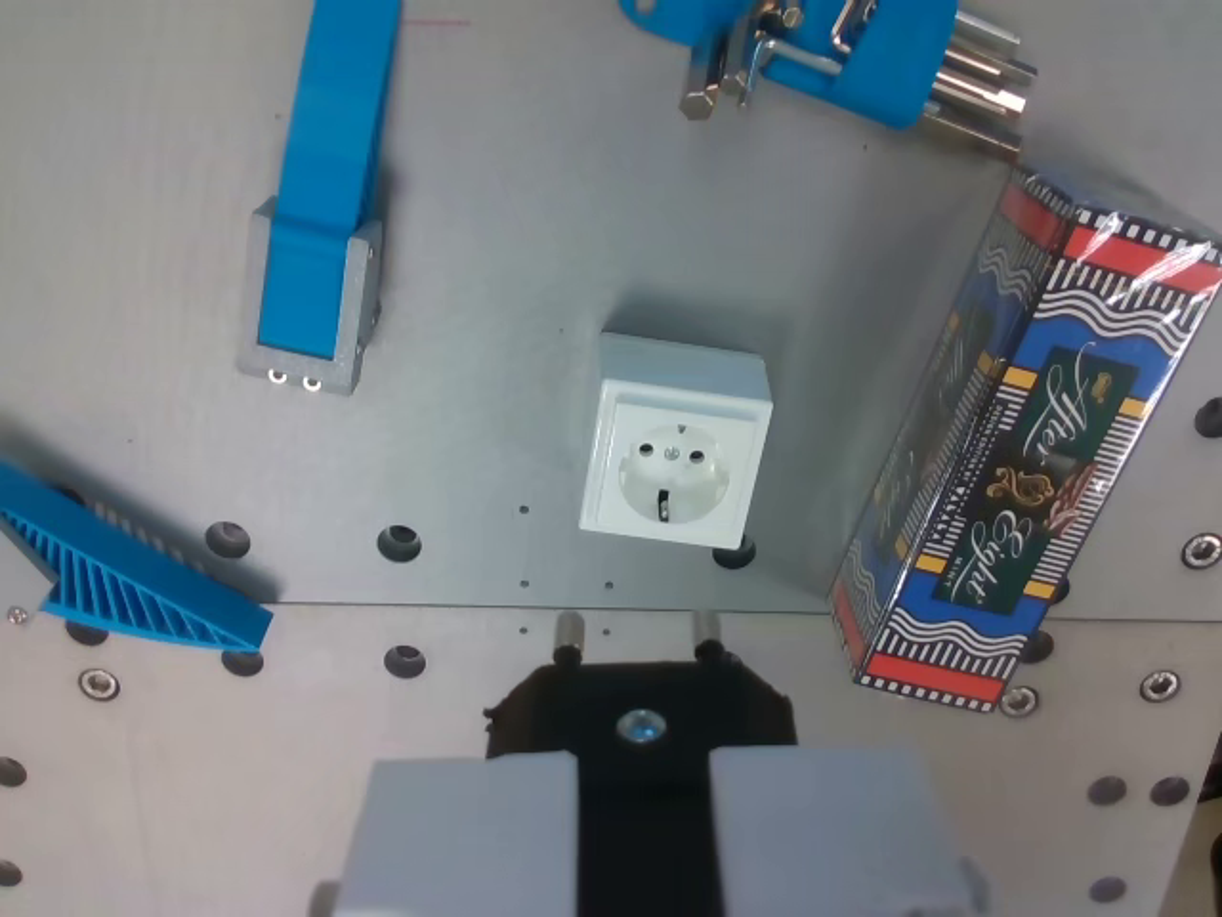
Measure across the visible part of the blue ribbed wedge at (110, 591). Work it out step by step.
Actual size ~ 3.9 cm
Edges: (91, 627), (139, 538)
Size in the image = sqrt((139 - 91)**2 + (627 - 538)**2) = 101 px
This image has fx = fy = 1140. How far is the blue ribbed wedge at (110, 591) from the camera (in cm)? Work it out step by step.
Distance from the camera = focal length * actual size / size in the image = 1140 * 3.9 / 101 = 44.0 cm
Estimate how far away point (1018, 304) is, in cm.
38.0
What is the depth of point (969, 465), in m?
0.399
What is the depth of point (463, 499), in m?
0.470
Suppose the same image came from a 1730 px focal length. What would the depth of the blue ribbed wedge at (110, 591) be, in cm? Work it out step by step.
Distance from the camera = focal length * actual size / size in the image = 1730 * 3.9 / 101 = 66.8 cm
